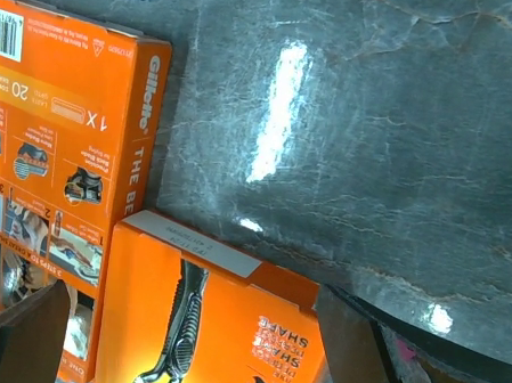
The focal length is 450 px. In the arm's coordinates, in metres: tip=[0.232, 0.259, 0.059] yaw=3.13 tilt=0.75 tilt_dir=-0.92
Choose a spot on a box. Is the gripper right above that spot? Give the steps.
Box: at (208, 380)
Where the gripper would land: (227, 267)
Offset right in the image: about -0.008 m
Offset up in the image: about -0.052 m
Image right, in the arm's axes = (cos(yaw), sin(yaw)) = (cos(3.13), sin(3.13)) = (-1.000, 0.012)
Image up, in the arm's axes = (-sin(yaw), cos(yaw)) = (-0.012, -1.000)
Move = offset right * image right + offset up * image up = -0.008 * (-1.000, 0.012) + (-0.052) * (-0.012, -1.000) = (0.009, 0.052) m
New position = tip + move = (0.232, 0.259) + (0.009, 0.052) = (0.241, 0.311) m
Length of the move = sqrt(0.009^2 + 0.052^2) = 0.053 m
Lined up (within 0.02 m)? 0.053 >= 0.02, so no
